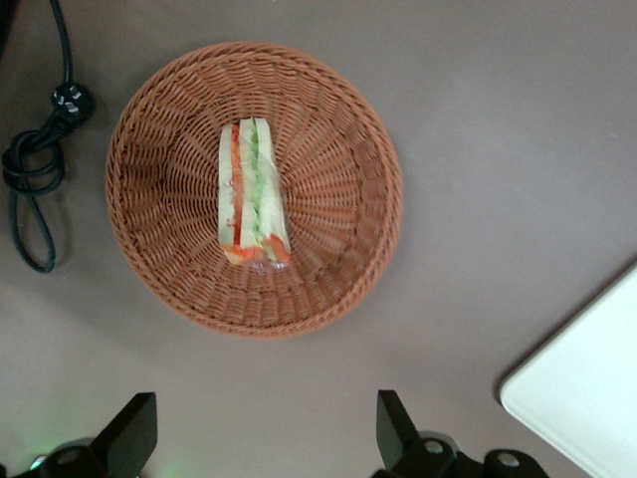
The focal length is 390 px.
**Question:** Which would hide a smaller part of the camera image when carried close to the lens, the basket at (149, 229) or the sandwich?
**Answer:** the sandwich

**Question:** Which image direction, right or left, takes a centred tool away from the basket at (149, 229)?
**Answer:** right

**Question:** If a sorter got both items wrong, which would it have put in the 'small' bin: the sandwich or the basket at (149, 229)?
**Answer:** the basket

